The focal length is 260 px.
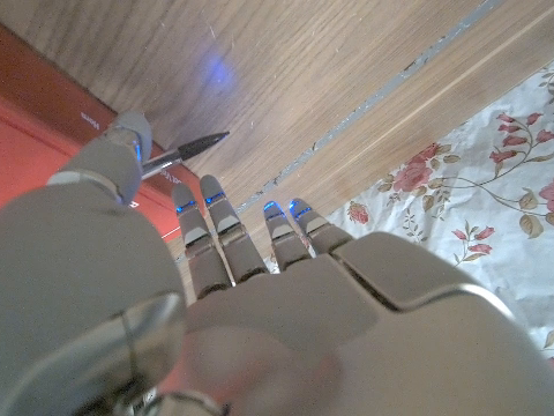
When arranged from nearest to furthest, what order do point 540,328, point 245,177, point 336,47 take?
point 336,47, point 245,177, point 540,328

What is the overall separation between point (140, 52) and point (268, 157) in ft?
0.518

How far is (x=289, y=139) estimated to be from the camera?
0.266 metres

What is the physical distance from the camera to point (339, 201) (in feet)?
1.696

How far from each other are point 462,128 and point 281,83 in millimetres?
421

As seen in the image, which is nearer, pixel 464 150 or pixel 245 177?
pixel 245 177

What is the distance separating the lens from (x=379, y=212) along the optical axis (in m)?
0.506

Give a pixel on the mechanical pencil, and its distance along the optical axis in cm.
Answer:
(177, 151), 14.2 cm

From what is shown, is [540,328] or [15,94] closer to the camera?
[15,94]

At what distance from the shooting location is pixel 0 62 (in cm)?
9.3

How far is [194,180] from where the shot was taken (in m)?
0.230

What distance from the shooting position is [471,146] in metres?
0.465

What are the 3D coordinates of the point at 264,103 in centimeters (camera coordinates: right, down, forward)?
(-1.1, -7.7, 21.0)

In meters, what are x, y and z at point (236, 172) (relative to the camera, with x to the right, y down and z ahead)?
(-0.044, -0.034, 0.267)

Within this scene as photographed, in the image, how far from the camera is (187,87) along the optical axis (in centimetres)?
16.4

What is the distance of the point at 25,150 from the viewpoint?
0.347ft

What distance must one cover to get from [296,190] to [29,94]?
1.005ft

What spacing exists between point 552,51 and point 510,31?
0.538ft
